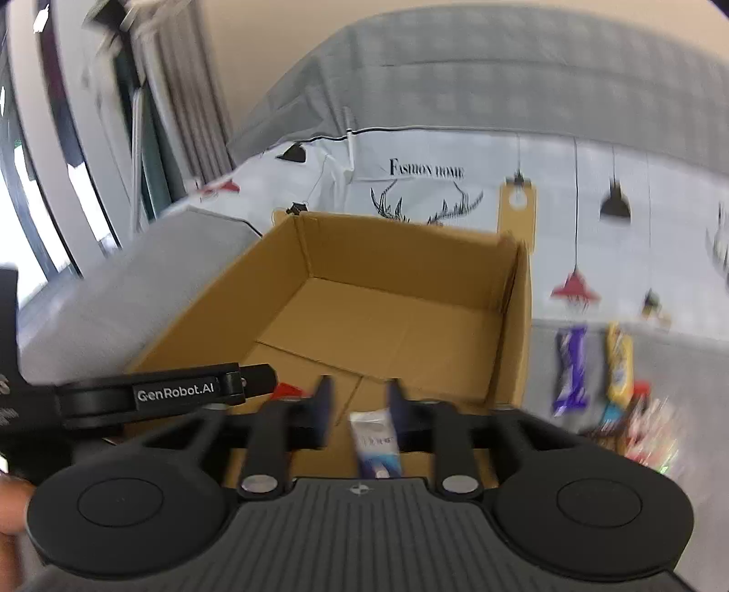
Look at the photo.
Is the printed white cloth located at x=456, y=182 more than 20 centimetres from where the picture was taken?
Yes.

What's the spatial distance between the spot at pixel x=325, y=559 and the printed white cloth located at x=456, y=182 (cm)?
Approximately 54.9 centimetres.

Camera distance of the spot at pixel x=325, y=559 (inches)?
Approximately 1.6 inches.

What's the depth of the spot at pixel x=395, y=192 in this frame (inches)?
Approximately 21.2 inches.

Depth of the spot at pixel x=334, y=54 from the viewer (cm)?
Approximately 51.4 centimetres.

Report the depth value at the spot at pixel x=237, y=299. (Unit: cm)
Approximately 35.2 centimetres.

